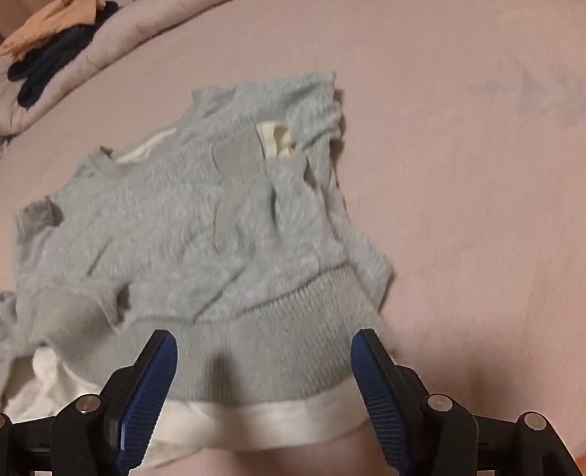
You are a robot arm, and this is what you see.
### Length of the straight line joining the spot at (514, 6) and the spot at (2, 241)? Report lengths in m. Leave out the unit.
0.746

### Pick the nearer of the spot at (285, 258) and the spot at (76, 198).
spot at (285, 258)

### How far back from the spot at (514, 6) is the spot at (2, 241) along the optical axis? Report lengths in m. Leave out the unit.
0.135

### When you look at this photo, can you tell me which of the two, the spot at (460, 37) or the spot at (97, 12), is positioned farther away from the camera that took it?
spot at (97, 12)

